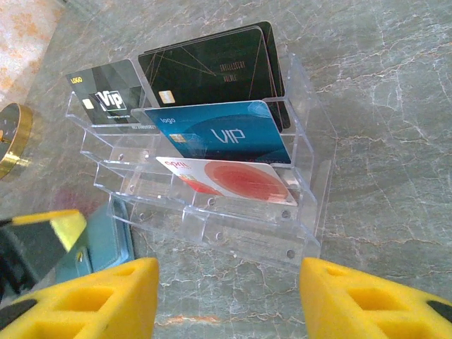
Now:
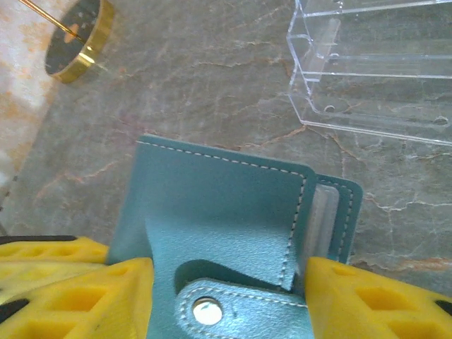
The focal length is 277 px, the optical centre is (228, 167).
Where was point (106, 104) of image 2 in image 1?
[23, 201]
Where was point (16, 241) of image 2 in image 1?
out of view
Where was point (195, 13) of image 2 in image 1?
[81, 130]
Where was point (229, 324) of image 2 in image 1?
out of view
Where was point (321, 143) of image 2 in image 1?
[138, 239]
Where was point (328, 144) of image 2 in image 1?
[141, 240]
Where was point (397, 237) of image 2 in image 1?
[166, 303]
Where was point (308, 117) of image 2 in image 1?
[133, 220]
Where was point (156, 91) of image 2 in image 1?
[56, 193]
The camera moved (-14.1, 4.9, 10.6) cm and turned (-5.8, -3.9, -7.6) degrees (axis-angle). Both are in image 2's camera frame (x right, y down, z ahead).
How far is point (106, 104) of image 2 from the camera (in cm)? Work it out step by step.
Match in image 1: (23, 201)
Lens distortion: small
With the camera's turn undone = (23, 201) rotated by (5.8, 3.9, 7.6) degrees = (50, 147)
Shift in x = 50 - 106 = -56 px
Pixels from centre = 50 - 228 = -178 px
Depth = (focal length * move right - pixels from centre * move ahead) / shift = (277 * (-14.1) - (-178) * 10.6) / (-56) = (-3905.7 - (-1886.8)) / (-56) = -2018.9 / (-56) = 36.1 cm
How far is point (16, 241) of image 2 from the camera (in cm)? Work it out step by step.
Match in image 1: out of view, so can't triangulate
Depth ≈ 11.9 cm
